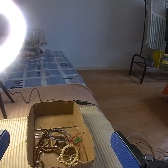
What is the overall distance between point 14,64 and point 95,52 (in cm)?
122.2

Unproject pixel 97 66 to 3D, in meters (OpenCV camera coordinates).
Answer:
(0.224, -0.277, 1.989)

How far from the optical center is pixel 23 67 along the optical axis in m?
0.975

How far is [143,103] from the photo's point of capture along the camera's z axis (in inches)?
49.17

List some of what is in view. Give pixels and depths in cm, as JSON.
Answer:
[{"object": "jewelry", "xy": [58, 147], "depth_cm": 30.8}, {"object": "cardboard box", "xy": [83, 123], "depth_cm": 38.1}]

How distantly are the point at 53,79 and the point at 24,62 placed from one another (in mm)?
497

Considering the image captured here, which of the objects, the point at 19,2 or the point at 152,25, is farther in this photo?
the point at 152,25

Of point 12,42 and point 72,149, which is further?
point 12,42

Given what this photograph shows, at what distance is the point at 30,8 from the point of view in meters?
1.290

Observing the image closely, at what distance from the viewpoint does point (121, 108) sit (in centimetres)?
112.2

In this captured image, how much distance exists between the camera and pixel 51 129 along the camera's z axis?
0.391 m

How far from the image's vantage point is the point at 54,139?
12.87 inches

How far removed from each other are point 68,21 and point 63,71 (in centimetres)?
96.8

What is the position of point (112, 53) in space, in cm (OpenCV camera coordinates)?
(48.8, -50.3, 195.5)

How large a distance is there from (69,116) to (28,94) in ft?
0.897

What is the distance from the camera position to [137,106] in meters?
1.192

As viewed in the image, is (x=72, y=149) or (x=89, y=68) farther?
(x=89, y=68)

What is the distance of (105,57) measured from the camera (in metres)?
1.951
